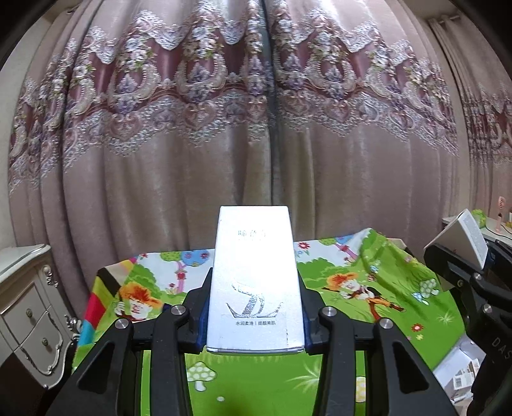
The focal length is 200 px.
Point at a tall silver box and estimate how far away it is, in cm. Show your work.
Position in the image: (256, 278)
Edges: (212, 280), (298, 280)
Apparent size = 298 − 212 = 86 px
Actual size ≈ 4.1 cm
Distance = focal length × actual size / apparent size = 200 × 4.1 / 86 = 9.5 cm
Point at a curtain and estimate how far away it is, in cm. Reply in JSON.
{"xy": [191, 159], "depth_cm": 59.0}
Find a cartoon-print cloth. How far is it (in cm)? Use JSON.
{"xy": [367, 282], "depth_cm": 51.1}
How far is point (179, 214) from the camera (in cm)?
67.7
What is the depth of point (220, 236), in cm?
10.7
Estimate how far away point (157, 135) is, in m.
0.591
